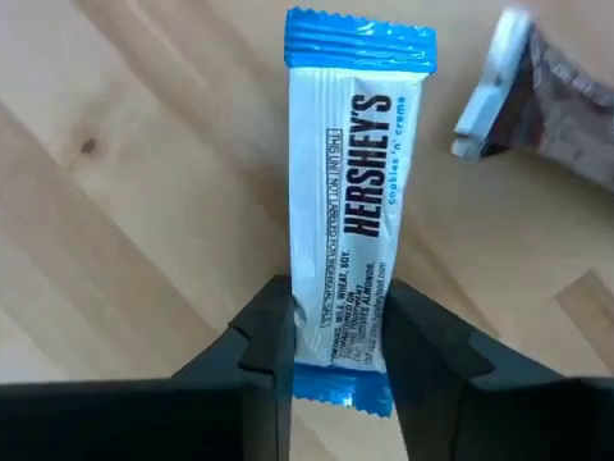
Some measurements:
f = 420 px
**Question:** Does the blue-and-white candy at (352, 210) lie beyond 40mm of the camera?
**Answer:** Yes

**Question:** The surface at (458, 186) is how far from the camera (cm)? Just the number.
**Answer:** 9.3

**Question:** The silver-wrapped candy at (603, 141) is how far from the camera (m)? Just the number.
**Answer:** 0.078

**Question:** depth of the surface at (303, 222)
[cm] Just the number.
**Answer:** 8.6

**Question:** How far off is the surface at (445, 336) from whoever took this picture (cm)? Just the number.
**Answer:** 7.2

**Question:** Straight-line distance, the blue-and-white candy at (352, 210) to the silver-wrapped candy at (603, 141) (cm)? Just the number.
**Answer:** 5.0

